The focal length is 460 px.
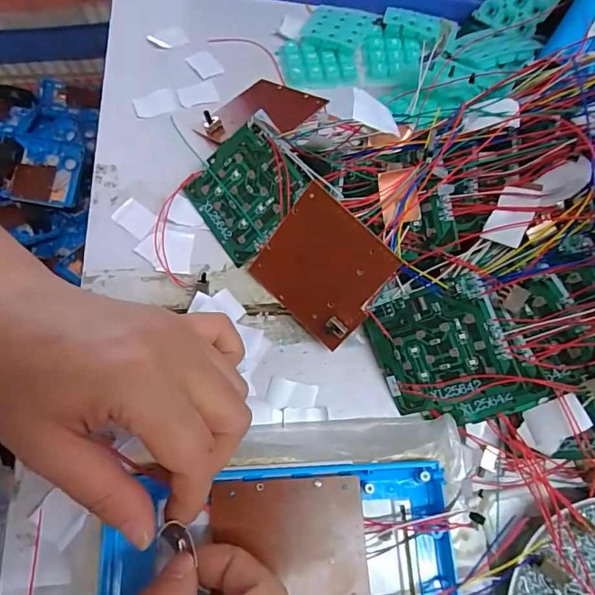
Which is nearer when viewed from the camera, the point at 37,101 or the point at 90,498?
the point at 90,498

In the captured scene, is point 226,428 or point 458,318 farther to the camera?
point 458,318

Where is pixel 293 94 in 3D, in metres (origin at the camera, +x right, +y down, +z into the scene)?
(-0.003, -0.153, 0.346)

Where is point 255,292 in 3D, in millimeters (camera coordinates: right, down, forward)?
(-27, -3, 290)

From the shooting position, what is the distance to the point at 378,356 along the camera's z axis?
0.955 feet

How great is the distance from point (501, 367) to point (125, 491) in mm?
193

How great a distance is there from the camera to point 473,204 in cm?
25.1

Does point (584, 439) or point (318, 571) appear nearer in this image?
point (318, 571)

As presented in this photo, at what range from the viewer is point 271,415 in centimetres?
27.3

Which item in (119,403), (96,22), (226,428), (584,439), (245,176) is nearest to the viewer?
(119,403)

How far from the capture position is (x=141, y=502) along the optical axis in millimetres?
181

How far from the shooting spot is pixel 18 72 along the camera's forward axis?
105.6 centimetres

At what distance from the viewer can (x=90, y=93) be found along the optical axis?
1.103 meters

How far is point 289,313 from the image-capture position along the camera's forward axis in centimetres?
30.2

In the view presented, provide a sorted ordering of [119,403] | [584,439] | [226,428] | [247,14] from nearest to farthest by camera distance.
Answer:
[119,403]
[226,428]
[584,439]
[247,14]

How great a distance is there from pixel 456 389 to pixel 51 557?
0.238 meters

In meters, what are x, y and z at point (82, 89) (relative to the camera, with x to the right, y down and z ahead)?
(-0.512, -0.495, 1.093)

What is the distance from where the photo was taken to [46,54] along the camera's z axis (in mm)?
1023

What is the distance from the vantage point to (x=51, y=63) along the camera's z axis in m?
1.044

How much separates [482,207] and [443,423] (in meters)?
0.120

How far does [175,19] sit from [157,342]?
0.330m

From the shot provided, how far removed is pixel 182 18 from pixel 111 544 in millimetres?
394

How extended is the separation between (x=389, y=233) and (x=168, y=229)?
14.4 centimetres
